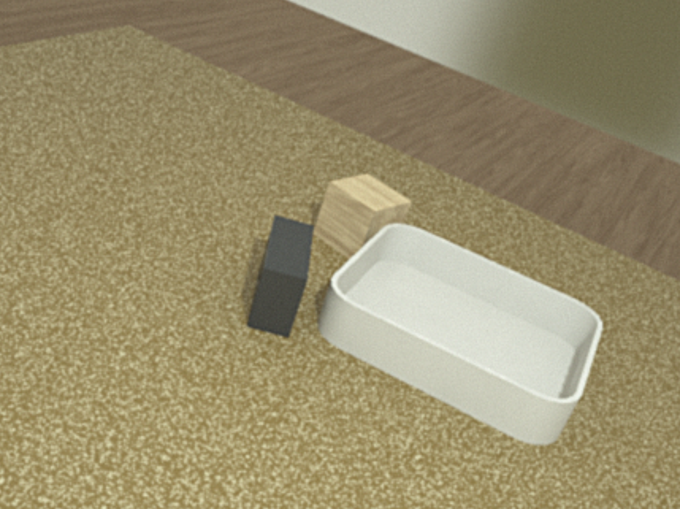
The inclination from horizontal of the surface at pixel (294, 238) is 0°.
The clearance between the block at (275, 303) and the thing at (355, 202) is 82 mm.
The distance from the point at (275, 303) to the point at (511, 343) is 241 mm.
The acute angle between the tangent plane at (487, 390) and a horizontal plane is 90°.
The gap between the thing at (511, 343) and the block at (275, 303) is 23 mm.
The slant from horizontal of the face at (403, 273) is 1°.
